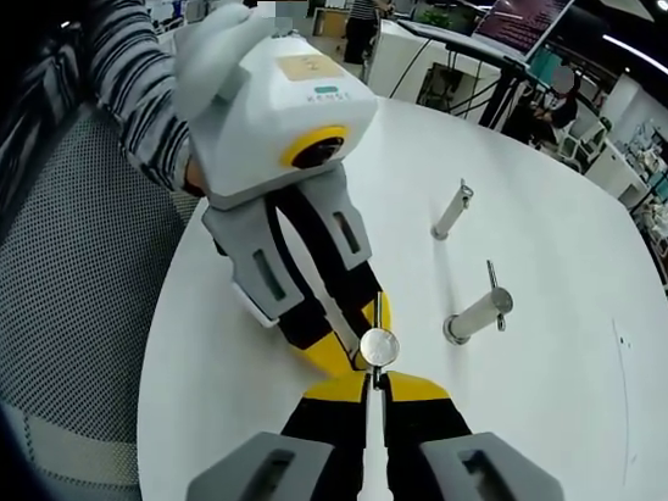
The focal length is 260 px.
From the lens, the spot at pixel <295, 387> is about 157 mm away.
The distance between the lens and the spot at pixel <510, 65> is 314 mm.
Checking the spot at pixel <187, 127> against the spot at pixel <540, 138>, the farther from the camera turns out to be the spot at pixel <540, 138>.
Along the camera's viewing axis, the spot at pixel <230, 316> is 181 mm out.
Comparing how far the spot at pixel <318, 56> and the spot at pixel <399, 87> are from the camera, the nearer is the spot at pixel <318, 56>.
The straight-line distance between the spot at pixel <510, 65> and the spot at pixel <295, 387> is 602 mm.
